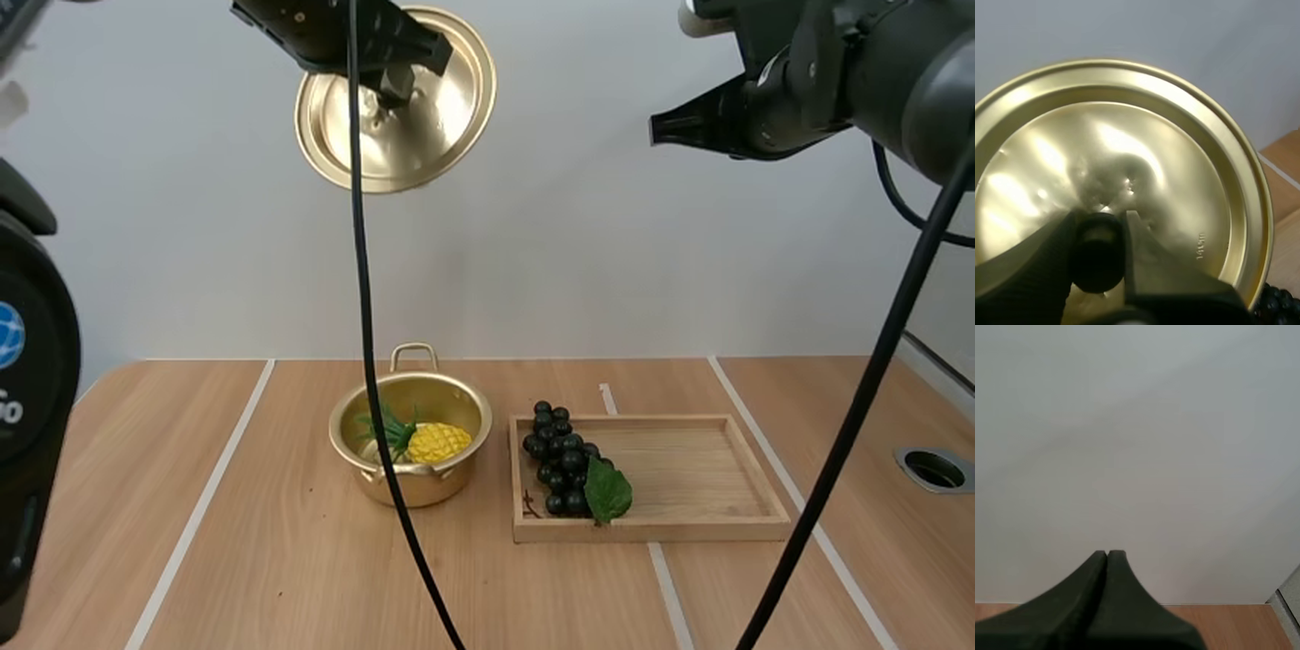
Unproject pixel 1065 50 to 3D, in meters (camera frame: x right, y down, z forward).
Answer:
(-0.064, -0.100, 0.231)

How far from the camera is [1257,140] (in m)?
0.58

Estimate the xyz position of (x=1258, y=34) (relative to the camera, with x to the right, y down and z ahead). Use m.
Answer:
(0.164, -0.174, 0.358)

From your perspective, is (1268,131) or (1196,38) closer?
(1196,38)

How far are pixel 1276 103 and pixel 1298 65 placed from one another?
0.246 feet

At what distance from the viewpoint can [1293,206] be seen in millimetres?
527

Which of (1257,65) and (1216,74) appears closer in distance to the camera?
(1216,74)

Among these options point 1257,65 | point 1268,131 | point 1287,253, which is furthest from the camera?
point 1268,131

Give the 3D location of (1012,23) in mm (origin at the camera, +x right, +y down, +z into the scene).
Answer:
(-95, -106, 195)

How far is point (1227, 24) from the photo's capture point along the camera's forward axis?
31.7cm

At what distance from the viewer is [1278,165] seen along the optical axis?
23.33 inches

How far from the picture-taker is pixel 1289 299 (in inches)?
15.17

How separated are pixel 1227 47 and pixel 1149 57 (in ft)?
0.40

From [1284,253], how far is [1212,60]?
35.5cm

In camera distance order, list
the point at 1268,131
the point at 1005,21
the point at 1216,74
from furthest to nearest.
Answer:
the point at 1268,131 → the point at 1216,74 → the point at 1005,21

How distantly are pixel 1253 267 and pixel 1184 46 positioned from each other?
245 mm

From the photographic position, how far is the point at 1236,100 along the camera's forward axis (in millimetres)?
434

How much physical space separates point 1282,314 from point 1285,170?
0.32 metres

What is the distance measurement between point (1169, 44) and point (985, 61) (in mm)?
186

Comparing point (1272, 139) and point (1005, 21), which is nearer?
point (1005, 21)

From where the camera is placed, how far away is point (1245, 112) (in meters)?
0.48

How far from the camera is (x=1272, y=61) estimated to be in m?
0.42

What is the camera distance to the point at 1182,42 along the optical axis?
297mm
